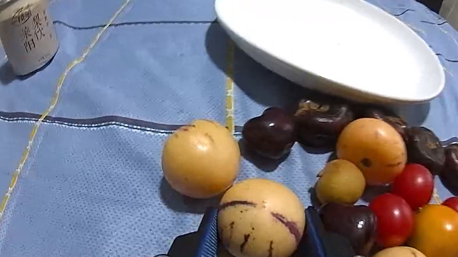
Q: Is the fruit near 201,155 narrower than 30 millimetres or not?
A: No.
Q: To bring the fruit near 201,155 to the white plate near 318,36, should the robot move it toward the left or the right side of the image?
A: Right.
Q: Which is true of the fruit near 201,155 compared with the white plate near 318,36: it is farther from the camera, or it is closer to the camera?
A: Closer.
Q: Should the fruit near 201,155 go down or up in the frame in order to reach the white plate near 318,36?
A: Up.
